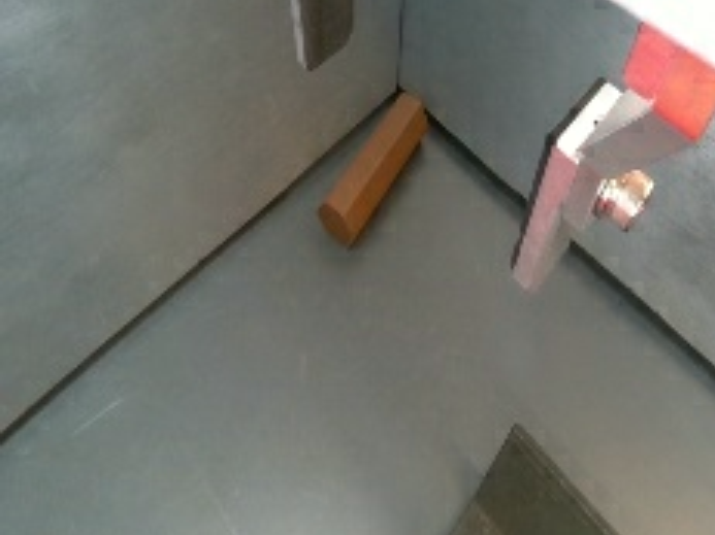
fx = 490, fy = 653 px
the slim dark-brown faceted hexagon peg near (379, 168) breadth	3.2 cm.
